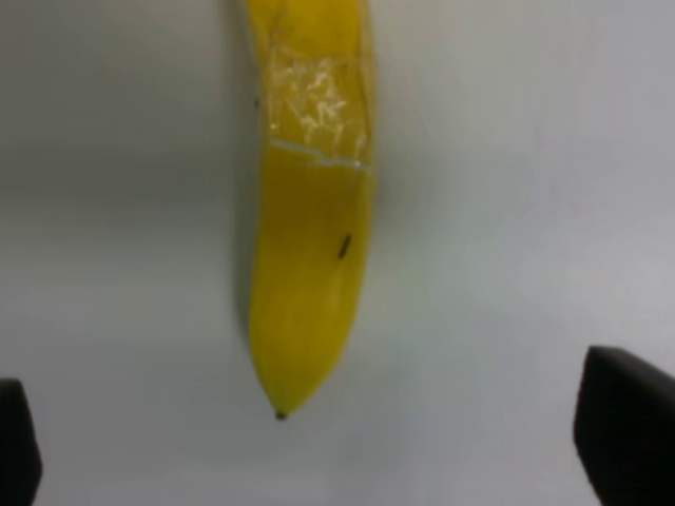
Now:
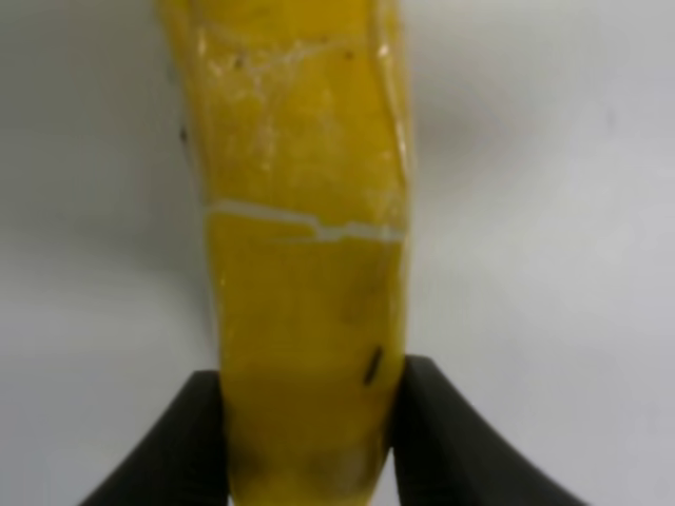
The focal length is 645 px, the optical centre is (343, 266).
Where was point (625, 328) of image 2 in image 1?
[564, 289]
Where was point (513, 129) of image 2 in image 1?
[460, 132]
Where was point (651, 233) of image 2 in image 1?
[573, 209]
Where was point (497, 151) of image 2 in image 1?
[450, 149]
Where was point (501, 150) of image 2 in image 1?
[453, 148]
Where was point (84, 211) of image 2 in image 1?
[143, 207]
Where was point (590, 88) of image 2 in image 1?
[513, 99]
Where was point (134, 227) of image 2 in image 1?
[180, 218]
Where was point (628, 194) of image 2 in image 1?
[551, 179]
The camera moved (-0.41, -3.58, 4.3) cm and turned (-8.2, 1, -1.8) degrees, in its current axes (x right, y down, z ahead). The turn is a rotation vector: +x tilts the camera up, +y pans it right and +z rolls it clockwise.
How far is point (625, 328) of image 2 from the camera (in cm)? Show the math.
In image 1: (564, 289)
Lens distortion: small
Without the rotation = (564, 289) rotated by (8.2, -1, 1.8) degrees = (553, 203)
Parallax in y = 203 - 328 = -125 px
Pixels from centre = 203 - 266 = -63 px
Depth = (focal length * move down - pixels from centre * move ahead) / parallax = (645 * (-3.58) - (-63) * 4.3) / (-125) = (-2309.1 - (-270.9)) / (-125) = -2038.2 / (-125) = 16.3 cm
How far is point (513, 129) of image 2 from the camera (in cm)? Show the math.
In image 1: (460, 132)
Lens distortion: small
Without the rotation = (460, 132) rotated by (8.2, -1, 1.8) degrees = (459, 36)
Parallax in y = 36 - 129 = -93 px
Pixels from centre = 36 - 266 = -230 px
Depth = (focal length * move down - pixels from centre * move ahead) / parallax = (645 * (-3.58) - (-230) * 4.3) / (-93) = (-2309.1 - (-989)) / (-93) = -1320.1 / (-93) = 14.2 cm
